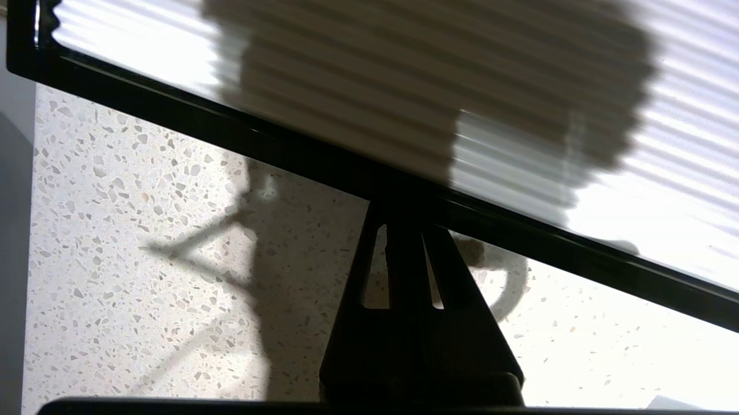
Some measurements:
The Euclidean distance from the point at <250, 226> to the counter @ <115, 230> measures 2.6in.
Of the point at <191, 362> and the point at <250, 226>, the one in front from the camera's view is the point at <250, 226>.
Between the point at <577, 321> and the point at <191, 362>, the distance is 7.7in.
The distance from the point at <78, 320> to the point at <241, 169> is 5.0in.
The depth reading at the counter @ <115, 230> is 6.9in.
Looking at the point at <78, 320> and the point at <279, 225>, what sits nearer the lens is the point at <279, 225>.
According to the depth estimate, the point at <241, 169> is 6.3in from the camera.
